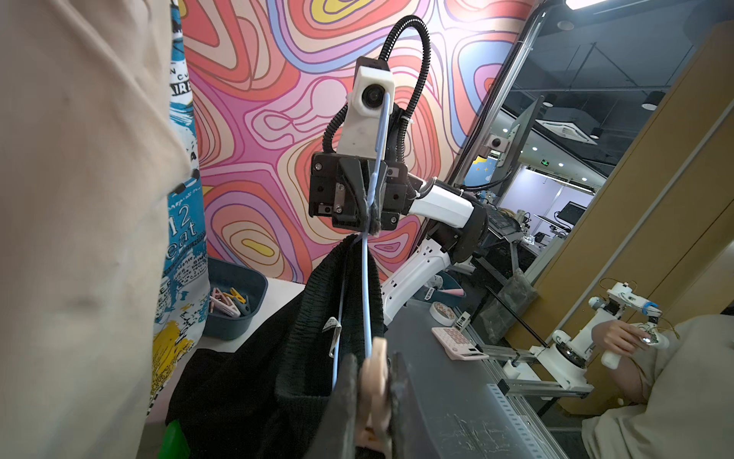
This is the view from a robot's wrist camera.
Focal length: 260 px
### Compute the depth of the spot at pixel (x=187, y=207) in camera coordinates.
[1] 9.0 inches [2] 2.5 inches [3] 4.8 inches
[1]

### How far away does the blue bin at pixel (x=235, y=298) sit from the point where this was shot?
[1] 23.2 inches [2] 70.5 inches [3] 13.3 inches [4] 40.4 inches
[1]

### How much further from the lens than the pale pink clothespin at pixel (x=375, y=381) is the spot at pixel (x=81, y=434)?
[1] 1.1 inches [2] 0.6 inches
[1]

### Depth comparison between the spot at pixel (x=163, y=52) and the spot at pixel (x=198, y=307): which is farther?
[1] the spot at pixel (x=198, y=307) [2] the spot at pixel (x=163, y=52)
[1]

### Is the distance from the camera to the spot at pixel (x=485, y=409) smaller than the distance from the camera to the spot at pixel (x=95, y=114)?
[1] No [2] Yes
[1]

